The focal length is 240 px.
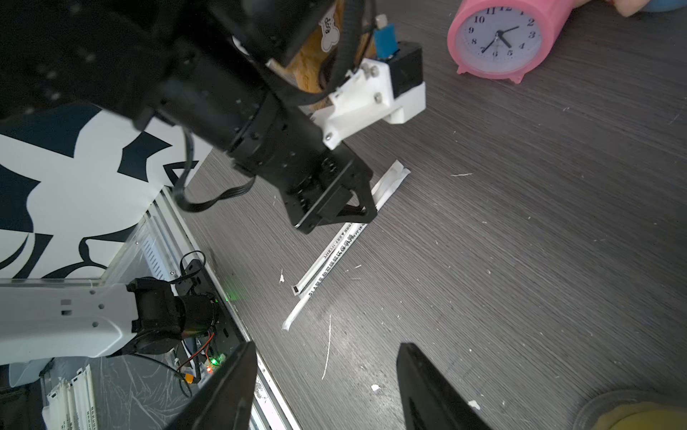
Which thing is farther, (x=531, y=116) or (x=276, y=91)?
(x=531, y=116)

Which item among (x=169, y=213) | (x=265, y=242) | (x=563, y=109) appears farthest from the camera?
(x=169, y=213)

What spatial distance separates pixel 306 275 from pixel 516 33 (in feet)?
1.197

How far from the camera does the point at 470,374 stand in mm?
259

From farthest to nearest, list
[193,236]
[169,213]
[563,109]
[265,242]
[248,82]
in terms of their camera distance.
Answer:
[169,213] > [193,236] > [265,242] > [563,109] > [248,82]

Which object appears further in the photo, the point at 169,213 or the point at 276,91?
the point at 169,213

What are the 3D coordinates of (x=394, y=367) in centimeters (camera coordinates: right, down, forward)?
(7.8, 17.0, 29.2)

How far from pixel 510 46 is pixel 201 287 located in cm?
55.4

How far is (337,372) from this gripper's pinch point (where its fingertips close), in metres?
0.265

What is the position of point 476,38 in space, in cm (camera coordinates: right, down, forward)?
(16.6, -18.8, 27.2)

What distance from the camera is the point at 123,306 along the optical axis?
29.5 centimetres

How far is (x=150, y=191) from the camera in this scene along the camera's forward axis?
561 millimetres

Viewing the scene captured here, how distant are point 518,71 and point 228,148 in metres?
0.326

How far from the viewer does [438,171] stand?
1.028ft

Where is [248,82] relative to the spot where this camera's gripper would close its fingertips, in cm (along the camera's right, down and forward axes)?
(-4.8, -12.3, 4.5)

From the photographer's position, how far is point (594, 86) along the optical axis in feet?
0.858

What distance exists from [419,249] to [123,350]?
38.7 cm

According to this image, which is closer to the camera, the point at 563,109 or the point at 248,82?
the point at 248,82

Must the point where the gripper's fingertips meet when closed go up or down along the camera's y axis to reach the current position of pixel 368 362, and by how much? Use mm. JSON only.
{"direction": "down", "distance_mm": 121}

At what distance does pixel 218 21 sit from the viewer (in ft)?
0.395

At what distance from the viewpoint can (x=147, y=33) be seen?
10.5cm

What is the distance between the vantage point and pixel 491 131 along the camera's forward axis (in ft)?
0.970

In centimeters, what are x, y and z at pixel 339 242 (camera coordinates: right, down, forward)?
(1.3, 3.5, 34.7)

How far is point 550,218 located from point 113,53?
0.367 meters

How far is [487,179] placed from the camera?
0.288 meters

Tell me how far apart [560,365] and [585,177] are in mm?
178

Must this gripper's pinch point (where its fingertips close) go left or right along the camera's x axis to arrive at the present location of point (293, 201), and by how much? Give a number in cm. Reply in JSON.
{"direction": "left", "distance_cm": 3.0}
